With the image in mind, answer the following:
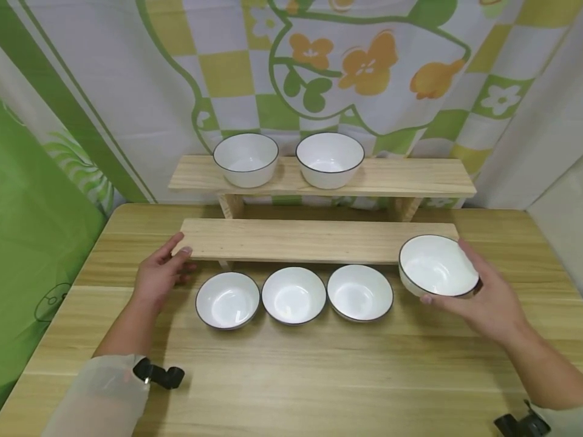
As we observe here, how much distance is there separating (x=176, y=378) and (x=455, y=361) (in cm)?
45.1

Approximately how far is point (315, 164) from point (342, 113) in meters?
0.10

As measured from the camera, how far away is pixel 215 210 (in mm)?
736

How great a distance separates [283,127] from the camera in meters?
0.57

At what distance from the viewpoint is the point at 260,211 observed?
29.31 inches

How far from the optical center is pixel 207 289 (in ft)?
1.74

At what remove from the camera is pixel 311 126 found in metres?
0.51

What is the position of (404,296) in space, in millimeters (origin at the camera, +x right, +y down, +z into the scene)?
(218, 167, 563)

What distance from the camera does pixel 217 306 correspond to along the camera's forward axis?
526 millimetres

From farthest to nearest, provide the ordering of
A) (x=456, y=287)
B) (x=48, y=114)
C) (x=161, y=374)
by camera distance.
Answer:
1. (x=48, y=114)
2. (x=456, y=287)
3. (x=161, y=374)

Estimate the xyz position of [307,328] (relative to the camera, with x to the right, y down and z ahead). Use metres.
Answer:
(0.029, 0.224, 0.537)

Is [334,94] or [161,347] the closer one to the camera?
[334,94]

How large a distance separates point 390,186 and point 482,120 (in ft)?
0.63

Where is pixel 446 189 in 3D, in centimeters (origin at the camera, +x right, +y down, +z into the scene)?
(27.3, -5.7, 51.6)

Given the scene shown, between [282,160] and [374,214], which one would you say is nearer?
[282,160]

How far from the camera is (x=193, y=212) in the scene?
2.437 feet

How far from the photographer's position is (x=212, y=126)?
525mm

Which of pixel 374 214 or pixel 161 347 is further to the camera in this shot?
pixel 374 214

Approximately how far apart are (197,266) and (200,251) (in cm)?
5.6

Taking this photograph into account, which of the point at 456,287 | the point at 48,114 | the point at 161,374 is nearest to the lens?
the point at 161,374

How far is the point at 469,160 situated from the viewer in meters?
0.58

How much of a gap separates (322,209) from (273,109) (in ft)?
1.00

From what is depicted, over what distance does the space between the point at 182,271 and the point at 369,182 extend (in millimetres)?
409
